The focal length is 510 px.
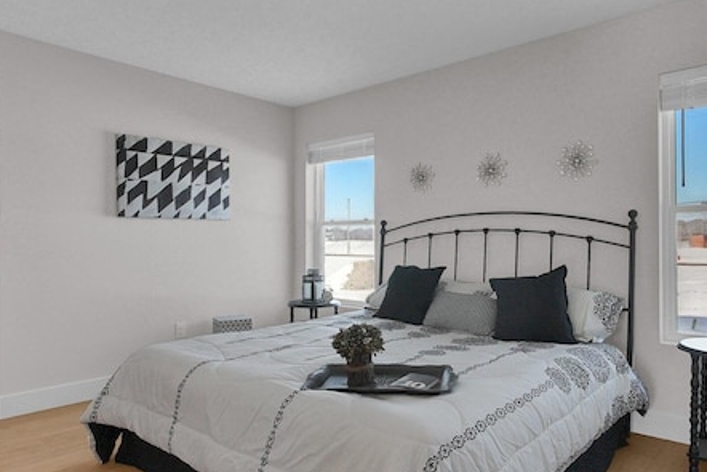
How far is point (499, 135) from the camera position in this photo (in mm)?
3548

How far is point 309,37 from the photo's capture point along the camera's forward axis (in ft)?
11.1

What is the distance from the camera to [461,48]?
3.51 m

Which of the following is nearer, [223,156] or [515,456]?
[515,456]

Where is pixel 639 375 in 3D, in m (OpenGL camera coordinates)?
(1.69, -0.82, -2.89)

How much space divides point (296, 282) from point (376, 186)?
1420mm

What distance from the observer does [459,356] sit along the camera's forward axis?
7.76 ft

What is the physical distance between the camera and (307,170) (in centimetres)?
505

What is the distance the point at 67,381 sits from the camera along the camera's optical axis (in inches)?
147

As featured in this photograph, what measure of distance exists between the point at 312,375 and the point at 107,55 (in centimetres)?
308

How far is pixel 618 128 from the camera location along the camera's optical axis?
9.77 feet

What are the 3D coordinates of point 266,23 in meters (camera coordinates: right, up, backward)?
(-0.53, 1.32, -3.19)

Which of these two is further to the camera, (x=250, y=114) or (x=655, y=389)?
(x=250, y=114)

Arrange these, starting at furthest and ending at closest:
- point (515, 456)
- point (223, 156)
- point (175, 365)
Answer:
point (223, 156) > point (175, 365) > point (515, 456)

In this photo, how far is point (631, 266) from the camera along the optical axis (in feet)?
9.57

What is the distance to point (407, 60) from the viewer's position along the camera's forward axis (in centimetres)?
375

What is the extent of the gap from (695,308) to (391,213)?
7.54 feet

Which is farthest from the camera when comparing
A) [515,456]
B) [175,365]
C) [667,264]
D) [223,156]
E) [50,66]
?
[223,156]

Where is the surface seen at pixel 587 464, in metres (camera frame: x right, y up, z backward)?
(1.10, -1.07, -2.30)

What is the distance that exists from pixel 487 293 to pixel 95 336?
9.34 ft

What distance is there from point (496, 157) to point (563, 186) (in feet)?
1.77

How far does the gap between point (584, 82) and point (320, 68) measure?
6.35 feet

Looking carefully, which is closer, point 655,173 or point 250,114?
point 655,173
